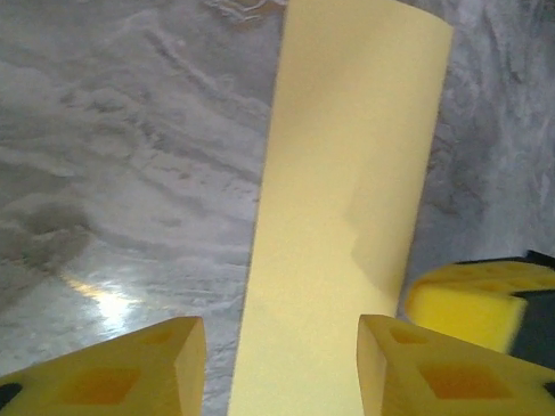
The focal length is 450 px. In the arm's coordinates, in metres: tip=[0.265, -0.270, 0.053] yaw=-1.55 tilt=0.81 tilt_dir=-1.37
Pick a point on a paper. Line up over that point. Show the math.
Paper: at (348, 184)
Going straight down, the gripper lands at: (175, 272)
Gap right in the image ≈ 0.074 m
Gap up in the image ≈ 0.007 m
Image right, in the arm's axes = (cos(yaw), sin(yaw)) = (cos(-1.55), sin(-1.55)) = (0.021, -1.000)
Image up, in the arm's axes = (-sin(yaw), cos(yaw)) = (1.000, 0.021)
Move = gap right * image right + gap up * image up = 0.074 * (0.021, -1.000) + 0.007 * (1.000, 0.021) = (0.009, -0.074) m
Goal = tip + move = (0.265, -0.270) + (0.009, -0.074) = (0.274, -0.344) m
Distance to move = sqrt(0.009^2 + (-0.074)^2) = 0.075 m
Lined up before moving (within 0.02 m)? 0.075 >= 0.02, so no
